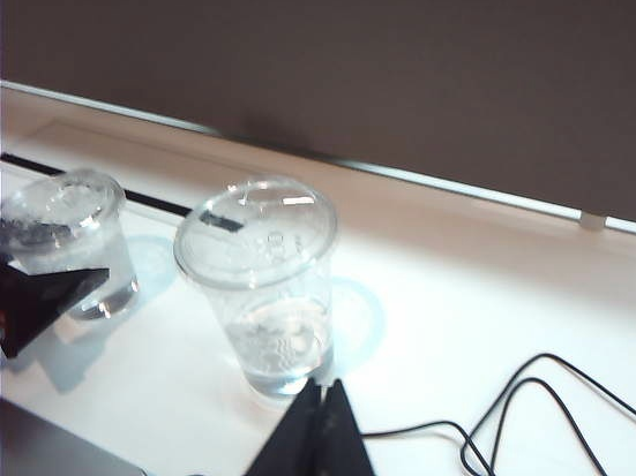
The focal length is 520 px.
<question>how far forward along the tool axis is the taller cup relative to the finger tips
Answer in a sentence.</question>
<answer>Ignoring sideways offset, the taller cup is ahead of the fingertips along the tool axis by 153 millimetres.</answer>
<question>The taller cup, left of the hand or right of it? Answer in a sentence.</question>
<answer>The taller cup is positioned to the gripper's left.</answer>
